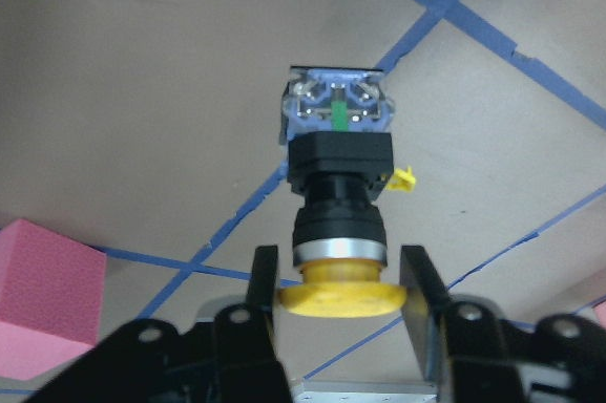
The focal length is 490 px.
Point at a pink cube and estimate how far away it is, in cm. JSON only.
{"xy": [32, 281], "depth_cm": 25.6}
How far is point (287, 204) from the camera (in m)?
0.31
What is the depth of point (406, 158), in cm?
29.9
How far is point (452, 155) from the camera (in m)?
0.30
